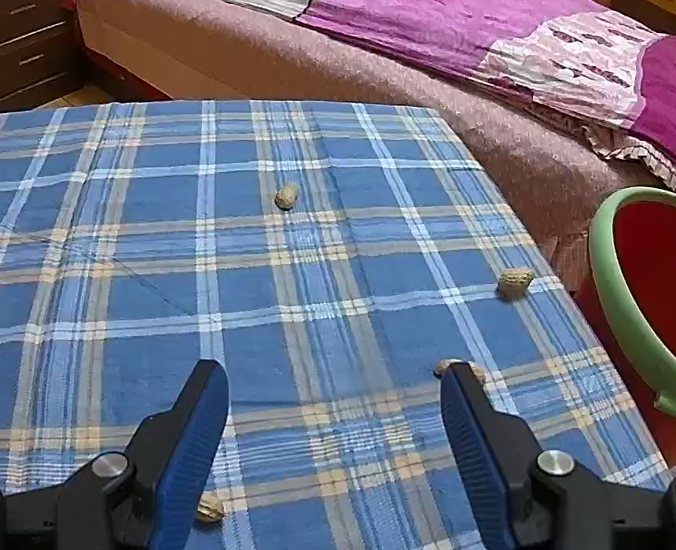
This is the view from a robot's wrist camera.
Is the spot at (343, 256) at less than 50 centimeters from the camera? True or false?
true
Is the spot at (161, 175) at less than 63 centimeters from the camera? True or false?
true
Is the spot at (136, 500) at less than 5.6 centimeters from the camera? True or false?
false
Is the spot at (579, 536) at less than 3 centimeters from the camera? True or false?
false
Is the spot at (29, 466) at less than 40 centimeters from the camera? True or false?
true
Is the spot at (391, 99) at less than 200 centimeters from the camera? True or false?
true
